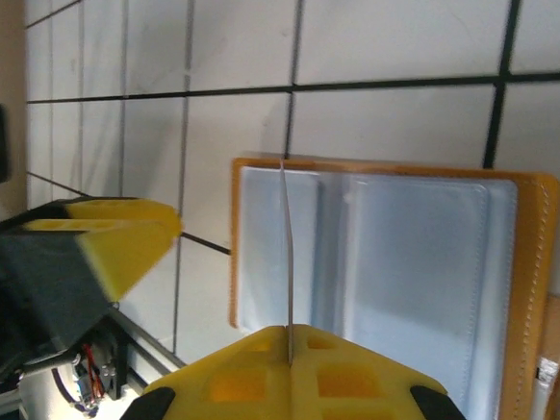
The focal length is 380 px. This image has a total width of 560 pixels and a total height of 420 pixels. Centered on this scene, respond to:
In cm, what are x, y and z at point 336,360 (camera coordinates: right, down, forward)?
(1.1, 2.9, 7.2)

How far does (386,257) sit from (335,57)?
0.097m

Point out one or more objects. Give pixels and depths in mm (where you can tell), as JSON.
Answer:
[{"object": "card", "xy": [290, 271]}, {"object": "sleeves", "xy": [406, 261], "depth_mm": 153}]

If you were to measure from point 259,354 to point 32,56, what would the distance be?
1.953 ft

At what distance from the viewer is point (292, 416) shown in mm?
56

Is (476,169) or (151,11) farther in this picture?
(151,11)

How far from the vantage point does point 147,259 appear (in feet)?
0.591

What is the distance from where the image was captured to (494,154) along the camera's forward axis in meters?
0.136

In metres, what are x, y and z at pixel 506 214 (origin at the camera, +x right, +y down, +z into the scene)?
(0.077, 0.002, 0.128)

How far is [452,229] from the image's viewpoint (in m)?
0.140

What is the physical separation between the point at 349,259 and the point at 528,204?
72 millimetres

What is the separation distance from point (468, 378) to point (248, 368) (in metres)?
0.106

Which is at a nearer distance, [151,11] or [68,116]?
[151,11]

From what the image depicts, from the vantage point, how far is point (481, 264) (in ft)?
0.437

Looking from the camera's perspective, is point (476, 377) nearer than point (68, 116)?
Yes

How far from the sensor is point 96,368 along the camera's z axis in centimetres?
38.3

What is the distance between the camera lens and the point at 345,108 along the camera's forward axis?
0.178 metres

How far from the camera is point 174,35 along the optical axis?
0.272 metres
